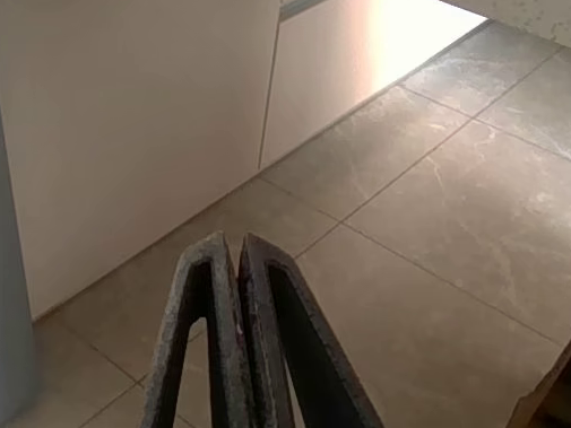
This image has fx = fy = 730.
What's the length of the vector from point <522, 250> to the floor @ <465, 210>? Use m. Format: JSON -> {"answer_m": 0.143}
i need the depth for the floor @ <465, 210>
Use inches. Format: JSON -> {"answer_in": 62.1}
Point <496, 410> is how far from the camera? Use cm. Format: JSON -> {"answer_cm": 120.4}
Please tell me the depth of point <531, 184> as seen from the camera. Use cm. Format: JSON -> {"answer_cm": 166.1}
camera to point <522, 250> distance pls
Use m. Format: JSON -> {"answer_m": 1.502}
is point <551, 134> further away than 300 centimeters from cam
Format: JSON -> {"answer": false}
